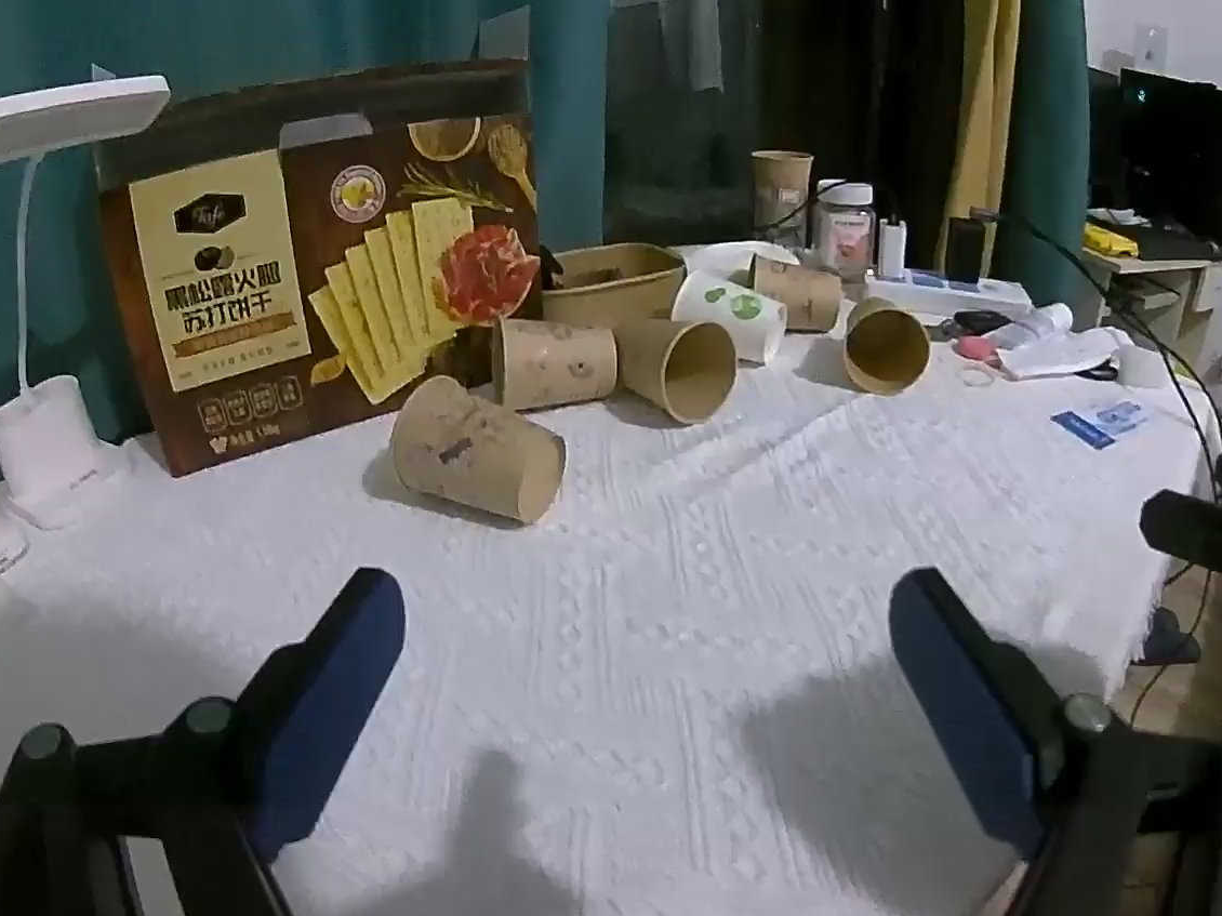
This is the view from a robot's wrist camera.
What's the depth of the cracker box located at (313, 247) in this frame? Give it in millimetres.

416 millimetres.

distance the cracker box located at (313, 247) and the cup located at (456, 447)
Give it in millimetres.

192 millimetres.

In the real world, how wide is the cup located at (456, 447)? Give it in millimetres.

61 millimetres.

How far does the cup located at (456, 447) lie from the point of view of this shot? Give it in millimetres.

358 millimetres.

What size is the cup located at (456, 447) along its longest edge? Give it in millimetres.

103 millimetres.

